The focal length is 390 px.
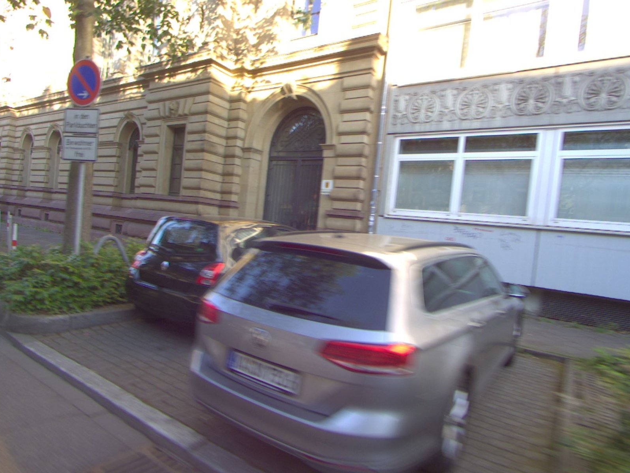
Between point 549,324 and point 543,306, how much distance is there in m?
0.59

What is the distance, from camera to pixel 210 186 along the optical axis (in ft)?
38.7

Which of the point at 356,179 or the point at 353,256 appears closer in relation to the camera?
the point at 353,256

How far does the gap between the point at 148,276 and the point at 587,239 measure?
291 inches

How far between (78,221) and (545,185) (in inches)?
316

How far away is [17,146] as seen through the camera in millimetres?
20594

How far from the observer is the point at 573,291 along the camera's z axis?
7.07 m

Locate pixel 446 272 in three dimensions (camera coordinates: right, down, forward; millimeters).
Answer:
(955, 251, 2783)

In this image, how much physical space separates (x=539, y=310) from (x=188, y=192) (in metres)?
9.75

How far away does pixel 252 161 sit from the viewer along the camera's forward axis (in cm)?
1195

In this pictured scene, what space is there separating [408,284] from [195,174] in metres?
10.6

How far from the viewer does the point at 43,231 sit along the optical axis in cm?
1741

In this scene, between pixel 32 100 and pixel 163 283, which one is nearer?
pixel 163 283

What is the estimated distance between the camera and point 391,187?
30.9 ft

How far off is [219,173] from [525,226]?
8.57m

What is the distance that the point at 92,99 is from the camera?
17.1 feet

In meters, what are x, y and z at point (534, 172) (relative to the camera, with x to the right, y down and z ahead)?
(4.39, -1.22, 7.61)

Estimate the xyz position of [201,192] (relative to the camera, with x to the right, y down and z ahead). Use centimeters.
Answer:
(-334, -123, 1166)

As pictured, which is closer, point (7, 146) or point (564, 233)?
point (564, 233)

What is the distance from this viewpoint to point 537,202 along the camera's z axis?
7.54m

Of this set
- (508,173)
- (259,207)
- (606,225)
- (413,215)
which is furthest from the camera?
(259,207)

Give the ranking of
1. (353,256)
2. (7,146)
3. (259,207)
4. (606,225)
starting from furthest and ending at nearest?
(7,146)
(259,207)
(606,225)
(353,256)

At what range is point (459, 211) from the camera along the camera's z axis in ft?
27.7
